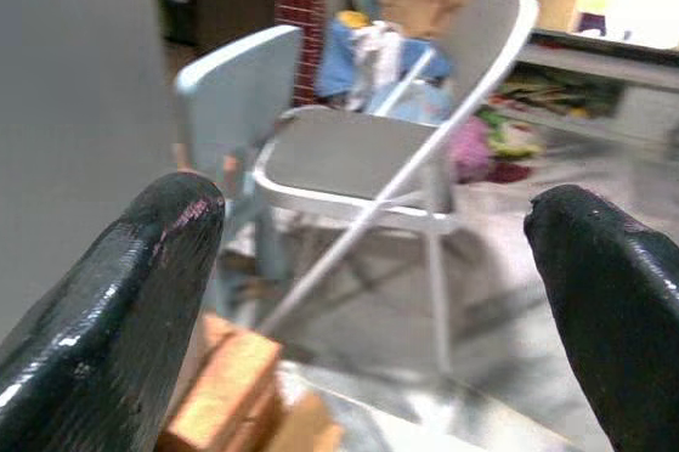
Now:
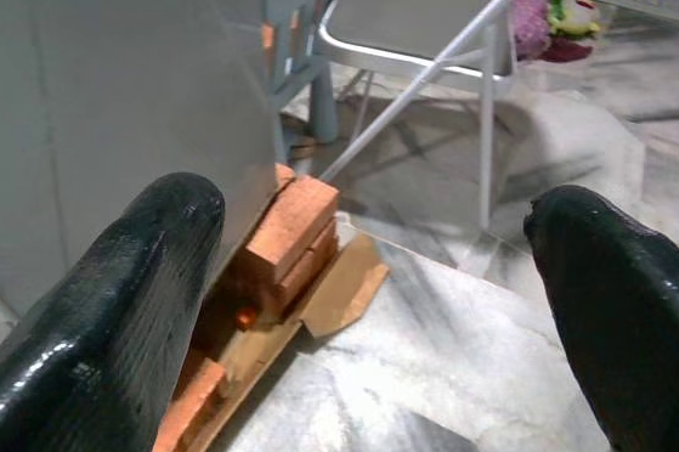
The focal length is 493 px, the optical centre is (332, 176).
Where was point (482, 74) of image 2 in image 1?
[425, 213]
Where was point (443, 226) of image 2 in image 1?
[402, 372]
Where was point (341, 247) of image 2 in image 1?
[288, 407]
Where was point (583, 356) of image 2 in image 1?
on the gripper
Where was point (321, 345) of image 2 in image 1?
out of view
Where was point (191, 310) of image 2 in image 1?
on the gripper
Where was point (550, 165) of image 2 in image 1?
[507, 292]
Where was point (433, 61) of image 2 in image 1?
[373, 202]
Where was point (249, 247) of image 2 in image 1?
[172, 428]
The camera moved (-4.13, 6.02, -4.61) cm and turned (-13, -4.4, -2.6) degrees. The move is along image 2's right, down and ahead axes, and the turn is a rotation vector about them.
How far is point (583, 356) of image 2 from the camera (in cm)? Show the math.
In image 1: it moves with the camera, so can't triangulate
Estimated depth ≈ 8.4 cm
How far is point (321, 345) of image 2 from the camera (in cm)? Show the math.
In image 1: out of view, so can't triangulate
Estimated depth ≈ 87.6 cm
